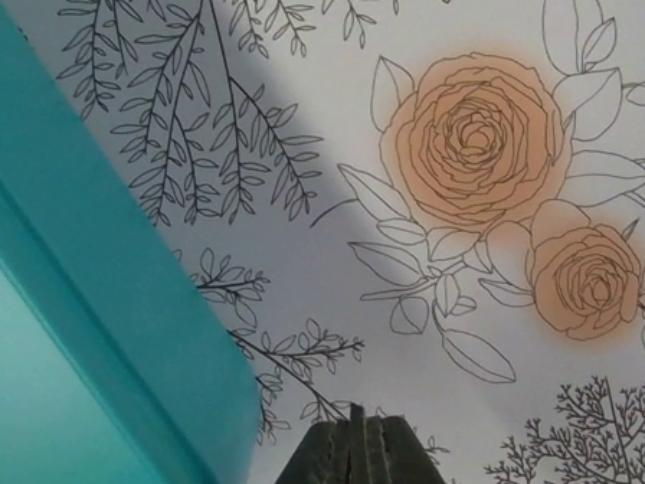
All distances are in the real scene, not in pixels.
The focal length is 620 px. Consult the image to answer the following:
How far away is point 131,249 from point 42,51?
5.0 centimetres

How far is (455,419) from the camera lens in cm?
14.2

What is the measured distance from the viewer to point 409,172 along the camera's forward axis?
136mm

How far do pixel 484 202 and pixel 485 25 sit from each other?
39mm

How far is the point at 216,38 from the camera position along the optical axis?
0.432 ft

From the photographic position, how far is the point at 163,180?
0.135 meters

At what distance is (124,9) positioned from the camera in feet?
0.430

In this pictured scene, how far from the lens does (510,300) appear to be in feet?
0.457

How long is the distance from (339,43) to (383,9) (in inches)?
0.48

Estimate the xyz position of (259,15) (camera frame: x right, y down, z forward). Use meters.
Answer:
(-0.013, -0.048, 0.131)

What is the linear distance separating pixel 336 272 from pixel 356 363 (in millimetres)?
21

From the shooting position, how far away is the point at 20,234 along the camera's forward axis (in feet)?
0.279

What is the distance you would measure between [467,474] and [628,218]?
7.0 cm

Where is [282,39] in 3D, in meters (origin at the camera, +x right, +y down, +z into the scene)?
(-0.008, -0.043, 0.132)

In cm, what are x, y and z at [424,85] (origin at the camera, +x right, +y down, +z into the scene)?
(2.2, -3.4, 13.3)

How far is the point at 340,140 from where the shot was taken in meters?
0.135

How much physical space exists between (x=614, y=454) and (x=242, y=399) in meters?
0.090

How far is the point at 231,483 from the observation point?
9.7 cm
